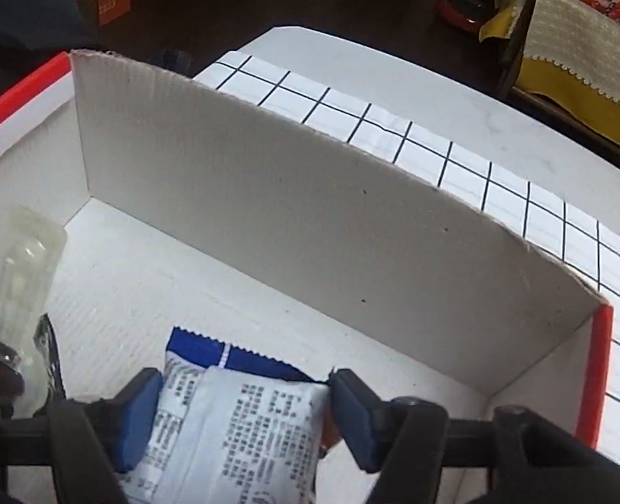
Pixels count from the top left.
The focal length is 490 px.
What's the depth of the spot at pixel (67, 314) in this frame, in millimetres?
236 mm.

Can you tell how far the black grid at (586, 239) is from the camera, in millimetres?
365 mm.

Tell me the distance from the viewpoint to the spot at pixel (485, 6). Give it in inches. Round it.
88 in.

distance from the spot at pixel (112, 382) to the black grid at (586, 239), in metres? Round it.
0.37 m.

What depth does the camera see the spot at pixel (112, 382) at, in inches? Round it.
9 in.

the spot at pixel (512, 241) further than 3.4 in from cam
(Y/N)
Y.

